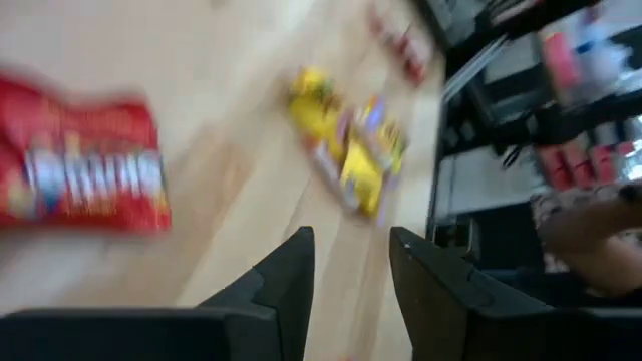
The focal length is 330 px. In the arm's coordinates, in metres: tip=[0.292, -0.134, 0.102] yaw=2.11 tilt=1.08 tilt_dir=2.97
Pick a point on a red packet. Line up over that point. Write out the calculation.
Red packet: pixel (86, 175)
Going straight down, the gripper lands at: (190, 267)
Error right in the picture ≈ -0.060 m
Error up in the picture ≈ 0.029 m
Picture right, in the arm's axes = (cos(yaw), sin(yaw)) = (cos(2.11), sin(2.11)) = (-0.513, 0.858)
Picture up, in the arm's axes = (-sin(yaw), cos(yaw)) = (-0.858, -0.513)
Move = error right * picture right + error up * picture up = -0.060 * (-0.513, 0.858) + 0.029 * (-0.858, -0.513) = (0.006, -0.066) m
Target = tip + move = (0.292, -0.134) + (0.006, -0.066) = (0.298, -0.200) m
Distance to move = sqrt(0.006^2 + (-0.066)^2) = 0.066 m
Already lined up (within 0.02 m)? 0.066 >= 0.02, so no
